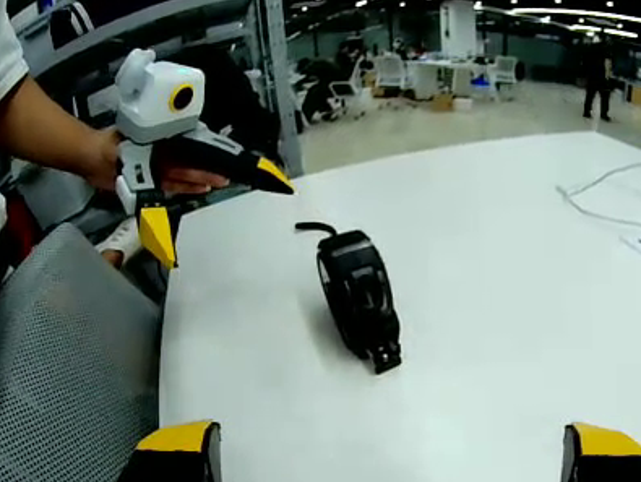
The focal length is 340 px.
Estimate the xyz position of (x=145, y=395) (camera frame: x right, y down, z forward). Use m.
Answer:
(-0.178, 0.143, 0.281)

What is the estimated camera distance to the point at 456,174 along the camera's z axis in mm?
562

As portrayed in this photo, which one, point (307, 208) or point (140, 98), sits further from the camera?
point (307, 208)

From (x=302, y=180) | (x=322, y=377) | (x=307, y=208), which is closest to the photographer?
(x=322, y=377)

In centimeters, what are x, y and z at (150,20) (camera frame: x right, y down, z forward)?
(-50.5, -59.8, 72.2)

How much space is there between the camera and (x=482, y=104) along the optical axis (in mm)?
3711

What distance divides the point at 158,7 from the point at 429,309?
998 mm

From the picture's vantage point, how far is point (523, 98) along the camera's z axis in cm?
384.1

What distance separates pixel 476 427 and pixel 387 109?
4215 mm

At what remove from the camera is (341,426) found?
21.8 cm

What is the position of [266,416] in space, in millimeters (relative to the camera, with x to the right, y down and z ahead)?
(-46, 130, 235)

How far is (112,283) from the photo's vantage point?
0.33 m

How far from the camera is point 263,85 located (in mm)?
1092

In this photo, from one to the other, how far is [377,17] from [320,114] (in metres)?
2.48

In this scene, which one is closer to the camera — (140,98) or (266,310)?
(140,98)

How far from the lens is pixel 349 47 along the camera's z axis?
14.576ft

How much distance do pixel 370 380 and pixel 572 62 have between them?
651.3 cm

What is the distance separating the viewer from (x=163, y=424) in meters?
0.24

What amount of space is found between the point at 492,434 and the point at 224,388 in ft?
0.69

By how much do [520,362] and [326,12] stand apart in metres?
5.77

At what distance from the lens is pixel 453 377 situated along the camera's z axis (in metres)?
0.23

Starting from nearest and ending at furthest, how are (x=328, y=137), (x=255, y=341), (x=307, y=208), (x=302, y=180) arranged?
(x=255, y=341) < (x=307, y=208) < (x=302, y=180) < (x=328, y=137)

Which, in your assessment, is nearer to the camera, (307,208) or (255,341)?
(255,341)
